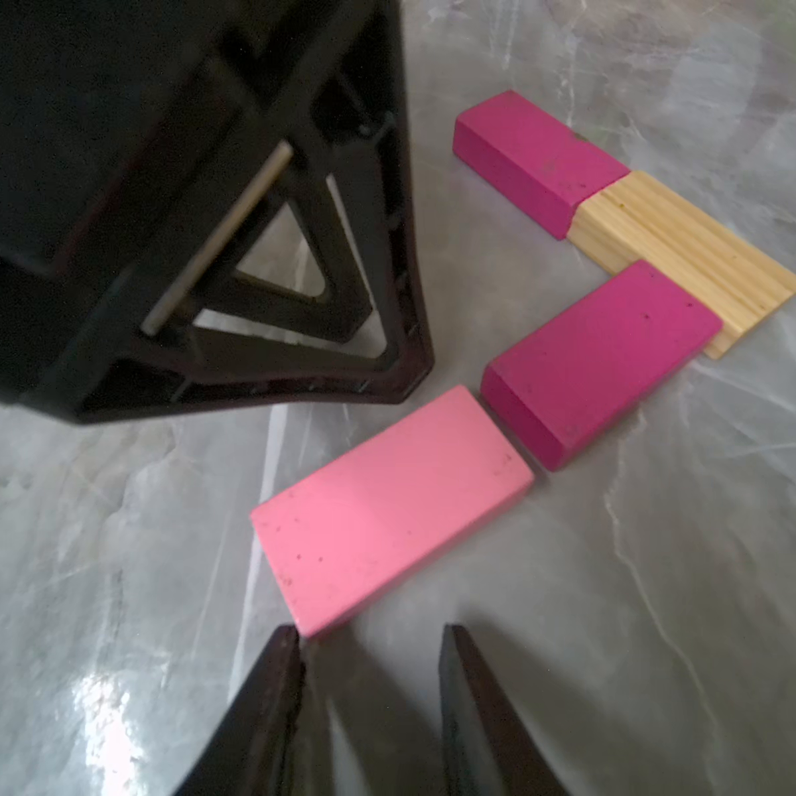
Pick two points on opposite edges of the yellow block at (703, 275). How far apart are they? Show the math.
Physical size ≈ 5.8 cm
Edge pixels: (601, 191), (759, 321)
Apparent size = √((759 - 601)² + (321 - 191)²) = 205 px
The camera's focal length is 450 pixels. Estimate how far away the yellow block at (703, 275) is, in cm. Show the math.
Distance = focal length × physical size / apparent size = 450 × 5.8 / 205 = 12.7 cm
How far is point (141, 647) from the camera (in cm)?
10.3
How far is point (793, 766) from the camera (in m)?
0.088
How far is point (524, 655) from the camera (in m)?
0.098
